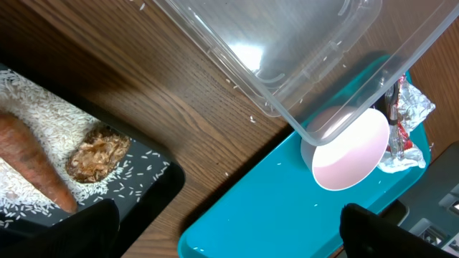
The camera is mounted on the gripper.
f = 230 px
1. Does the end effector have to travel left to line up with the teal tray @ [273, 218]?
No
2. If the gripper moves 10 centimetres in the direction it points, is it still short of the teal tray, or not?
Yes
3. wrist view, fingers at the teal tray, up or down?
Down
